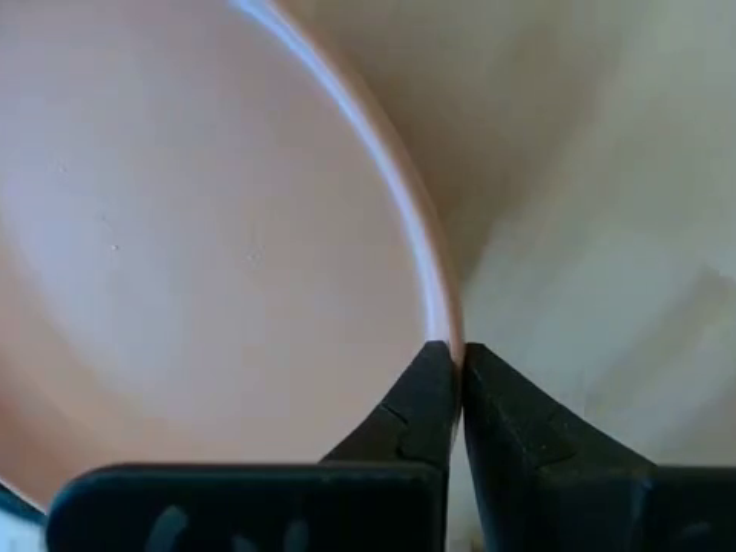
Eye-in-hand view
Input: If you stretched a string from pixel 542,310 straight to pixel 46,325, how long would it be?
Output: 6.4 in
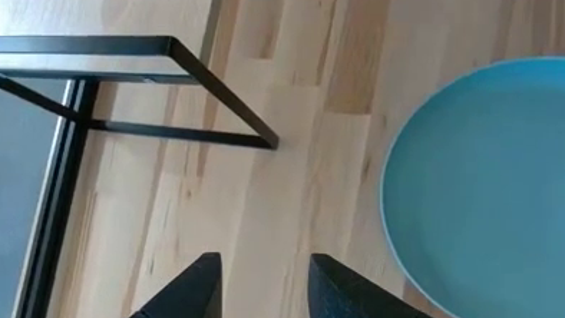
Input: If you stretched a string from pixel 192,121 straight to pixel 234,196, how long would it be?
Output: 3.4 in
